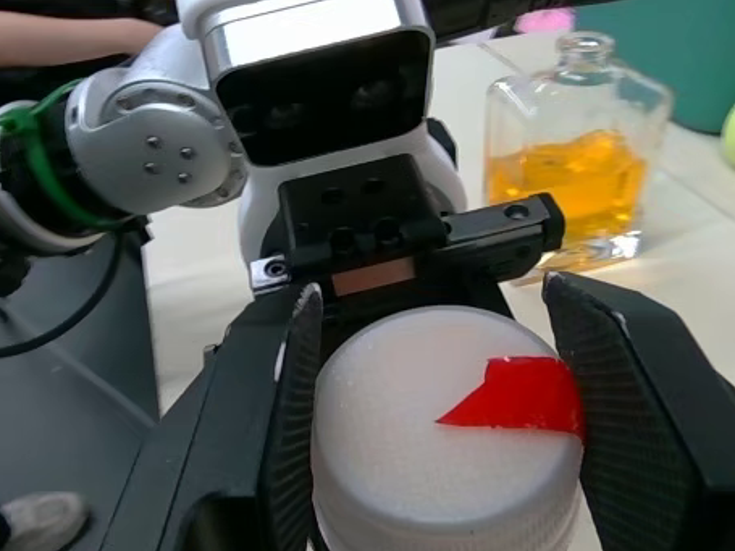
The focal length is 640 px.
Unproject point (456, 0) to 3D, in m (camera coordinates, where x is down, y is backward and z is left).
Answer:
(-0.059, -0.135, -0.019)

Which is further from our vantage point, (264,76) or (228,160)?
(228,160)

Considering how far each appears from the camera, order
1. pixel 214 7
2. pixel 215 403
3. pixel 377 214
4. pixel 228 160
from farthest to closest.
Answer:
pixel 228 160
pixel 377 214
pixel 214 7
pixel 215 403

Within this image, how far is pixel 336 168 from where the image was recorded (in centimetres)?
14.5

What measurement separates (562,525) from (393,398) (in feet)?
0.09

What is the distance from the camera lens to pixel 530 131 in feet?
1.12

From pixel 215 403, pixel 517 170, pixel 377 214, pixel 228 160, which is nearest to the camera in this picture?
pixel 215 403

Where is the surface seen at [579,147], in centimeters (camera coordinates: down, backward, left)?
(-7.0, -34.5, -11.6)

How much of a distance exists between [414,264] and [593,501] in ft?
0.22

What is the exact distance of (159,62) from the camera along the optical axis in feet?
0.70

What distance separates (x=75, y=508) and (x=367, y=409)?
1.19 m

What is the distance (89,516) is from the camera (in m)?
1.12

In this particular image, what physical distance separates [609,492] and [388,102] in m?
0.08

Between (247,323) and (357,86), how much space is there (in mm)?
54

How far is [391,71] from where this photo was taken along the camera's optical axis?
115 mm

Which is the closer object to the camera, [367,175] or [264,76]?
[264,76]

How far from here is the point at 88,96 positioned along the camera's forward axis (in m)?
0.22

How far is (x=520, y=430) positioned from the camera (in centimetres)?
8.0

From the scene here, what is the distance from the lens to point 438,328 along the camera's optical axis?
3.59 inches

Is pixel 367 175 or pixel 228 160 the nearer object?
pixel 367 175

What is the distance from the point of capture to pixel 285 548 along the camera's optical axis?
0.07 metres

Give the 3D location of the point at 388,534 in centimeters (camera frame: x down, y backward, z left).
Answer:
(3.2, -8.0, -0.3)

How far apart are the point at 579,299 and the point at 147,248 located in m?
0.39
